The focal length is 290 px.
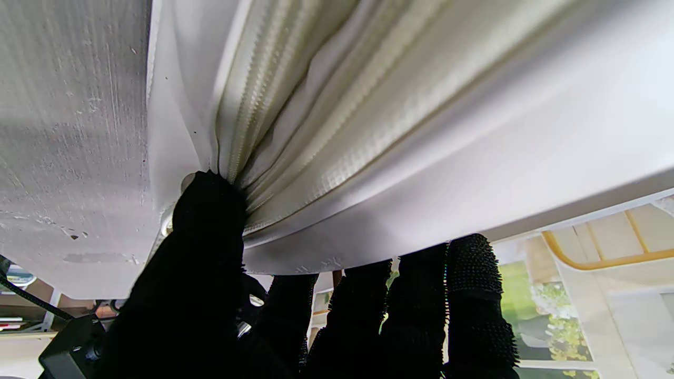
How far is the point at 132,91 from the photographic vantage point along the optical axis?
14.5 centimetres

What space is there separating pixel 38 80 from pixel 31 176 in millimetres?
101

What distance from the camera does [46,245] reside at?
30.5cm

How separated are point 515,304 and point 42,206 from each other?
0.685 m

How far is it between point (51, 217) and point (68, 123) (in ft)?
0.470

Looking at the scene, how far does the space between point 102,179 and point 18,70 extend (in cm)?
10.5

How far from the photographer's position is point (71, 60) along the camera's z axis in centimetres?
12.6

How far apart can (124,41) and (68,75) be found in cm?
3.9

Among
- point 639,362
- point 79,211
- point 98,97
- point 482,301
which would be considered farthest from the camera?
point 639,362

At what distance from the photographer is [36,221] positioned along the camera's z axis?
0.252m

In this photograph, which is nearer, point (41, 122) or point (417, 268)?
point (417, 268)

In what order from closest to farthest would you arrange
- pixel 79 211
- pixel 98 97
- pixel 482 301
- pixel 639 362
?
pixel 482 301 → pixel 98 97 → pixel 79 211 → pixel 639 362

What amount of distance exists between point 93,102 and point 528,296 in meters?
0.658

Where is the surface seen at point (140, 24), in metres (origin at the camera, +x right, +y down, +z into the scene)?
(-0.074, -0.069, 0.112)

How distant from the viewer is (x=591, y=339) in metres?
0.461

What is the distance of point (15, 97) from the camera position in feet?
0.455

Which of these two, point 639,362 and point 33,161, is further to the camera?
point 639,362

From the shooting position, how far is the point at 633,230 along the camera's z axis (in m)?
0.429

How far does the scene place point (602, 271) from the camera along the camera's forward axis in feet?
1.495

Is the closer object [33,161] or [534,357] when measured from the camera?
[33,161]

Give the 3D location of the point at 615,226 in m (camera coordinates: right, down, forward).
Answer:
(0.451, 0.039, 0.447)

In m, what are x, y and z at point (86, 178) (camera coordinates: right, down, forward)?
(-0.182, -0.017, 0.213)

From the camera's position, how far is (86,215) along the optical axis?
26.2 centimetres
